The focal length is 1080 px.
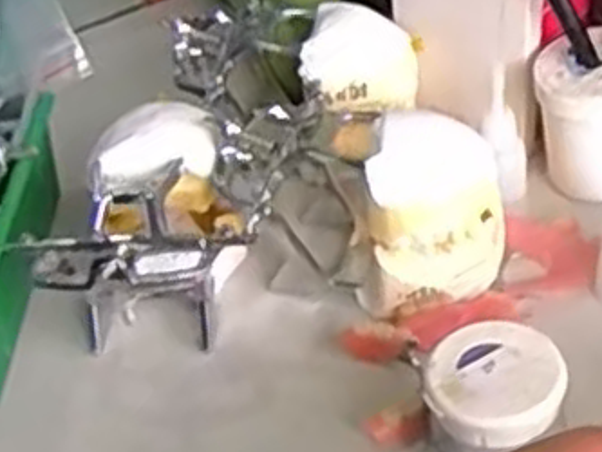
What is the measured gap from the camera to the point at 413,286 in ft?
1.572

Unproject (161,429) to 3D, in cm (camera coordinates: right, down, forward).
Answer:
(-5.8, 8.6, 45.0)

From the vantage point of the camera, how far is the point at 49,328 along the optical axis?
49.9cm

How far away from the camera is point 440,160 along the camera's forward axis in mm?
468

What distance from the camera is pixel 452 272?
0.481 metres

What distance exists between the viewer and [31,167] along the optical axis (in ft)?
1.632

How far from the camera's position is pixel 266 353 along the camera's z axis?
1.577ft

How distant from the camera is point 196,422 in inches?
17.77

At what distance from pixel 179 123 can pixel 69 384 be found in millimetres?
127

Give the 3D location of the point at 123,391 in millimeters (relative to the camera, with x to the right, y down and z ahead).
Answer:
(-77, 73, 473)

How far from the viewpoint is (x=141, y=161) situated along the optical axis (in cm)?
48.5

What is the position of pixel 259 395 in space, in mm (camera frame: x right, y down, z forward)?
(-18, 73, 460)

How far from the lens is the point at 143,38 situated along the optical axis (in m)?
0.707
